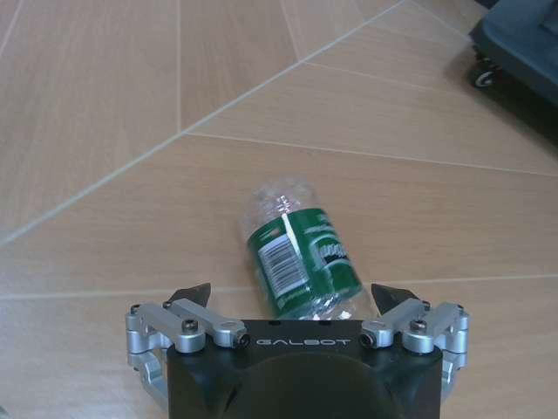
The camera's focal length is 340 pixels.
(1) Does the spot at pixel <337, 186> lie farther from the camera than the spot at pixel <316, 56>? Answer yes or no.
Solution: No.
(2) How far does the spot at pixel <479, 118> lie from the point of view of this shot? A rough figure will do. Spell it out.
Solution: Forty-five centimetres.
(3) In this picture, how far from the camera is the spot at pixel <272, 17>? A rough figure will do. Spell it out.
Solution: Forty-four centimetres.
(4) How far does the spot at pixel <337, 186> sit from the spot at pixel <272, 17>? A rough figure will do. Spell it out.
Solution: Twenty-seven centimetres.
(5) closer to camera: the spot at pixel <527, 385> or the spot at pixel <456, 161>?
Solution: The spot at pixel <527, 385>.
